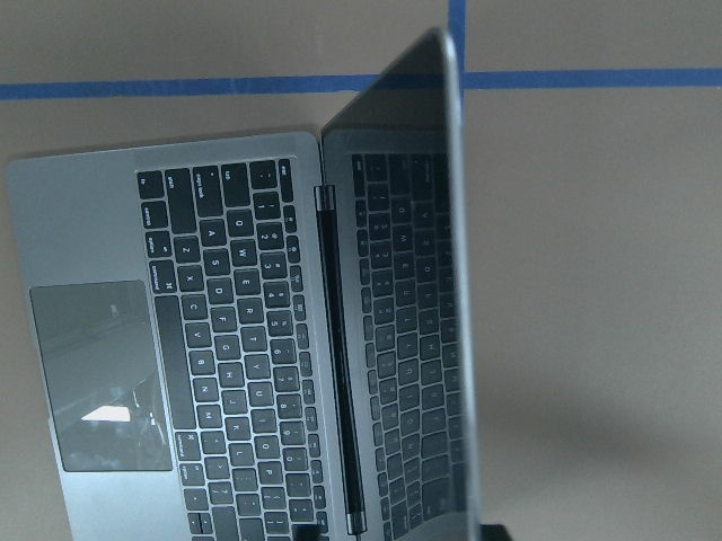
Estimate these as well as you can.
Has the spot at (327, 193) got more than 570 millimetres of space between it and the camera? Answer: no
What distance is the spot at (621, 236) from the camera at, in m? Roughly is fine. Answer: around 0.32 metres
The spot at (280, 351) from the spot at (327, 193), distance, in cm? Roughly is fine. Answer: around 11 centimetres
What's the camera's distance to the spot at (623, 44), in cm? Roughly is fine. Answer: around 30 centimetres
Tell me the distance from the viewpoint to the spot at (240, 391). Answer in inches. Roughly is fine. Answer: around 14 inches
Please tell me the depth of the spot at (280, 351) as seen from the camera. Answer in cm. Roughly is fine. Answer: around 35 centimetres
